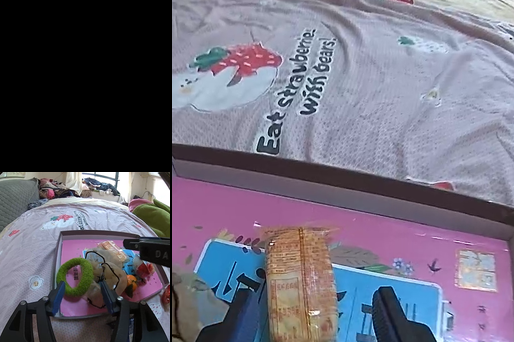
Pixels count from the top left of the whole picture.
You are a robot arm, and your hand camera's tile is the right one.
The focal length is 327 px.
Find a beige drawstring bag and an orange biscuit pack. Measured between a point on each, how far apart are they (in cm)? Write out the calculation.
Beige drawstring bag: at (186, 314), depth ~ 14.1 cm
Orange biscuit pack: at (302, 293), depth ~ 17.4 cm
Difference in the image plane ~ 5.5 cm
Depth difference = 17.4 - 14.1 = 3.3 cm
Total distance = sqrt(difference in the image plane**2 + depth difference**2) = sqrt(5.5**2 + 3.3**2) = 6.4 cm
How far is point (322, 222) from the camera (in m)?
0.234
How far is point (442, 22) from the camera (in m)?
0.485
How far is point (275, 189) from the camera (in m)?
0.245
